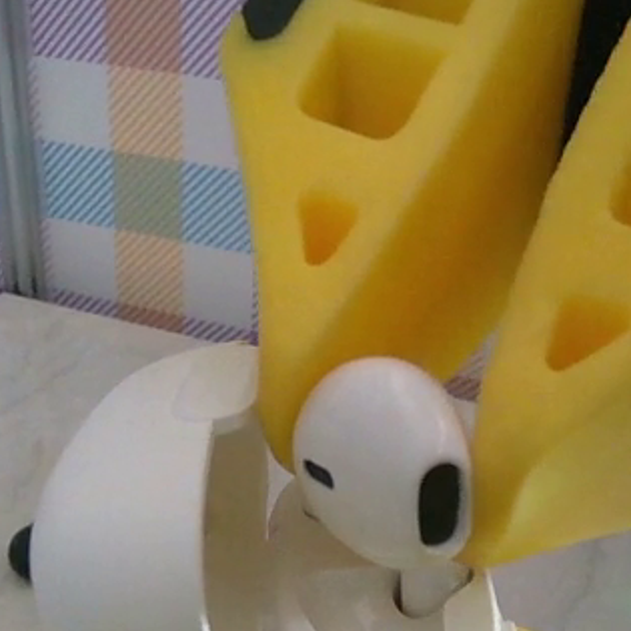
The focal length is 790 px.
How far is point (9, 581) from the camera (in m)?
0.47
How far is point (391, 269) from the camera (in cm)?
6.3
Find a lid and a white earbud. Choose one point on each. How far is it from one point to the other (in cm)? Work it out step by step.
Lid: pixel (149, 539), depth ≈ 5.0 cm
White earbud: pixel (379, 437), depth ≈ 5.3 cm
Offset across the image ≈ 1.6 cm
Depth offset = 5.3 - 5.0 = 0.3 cm
Distance = sqrt(offset across the image^2 + depth offset^2) = sqrt(1.6^2 + 0.3^2) = 1.6 cm
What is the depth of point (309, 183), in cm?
6.2
